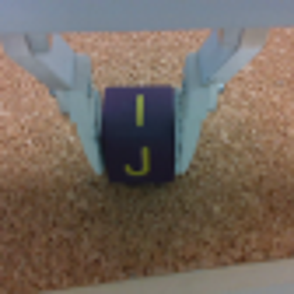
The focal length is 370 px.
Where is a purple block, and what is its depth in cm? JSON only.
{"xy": [138, 134], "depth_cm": 17.0}
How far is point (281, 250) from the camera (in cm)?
17.8
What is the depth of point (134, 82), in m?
0.24
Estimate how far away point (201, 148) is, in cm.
21.2
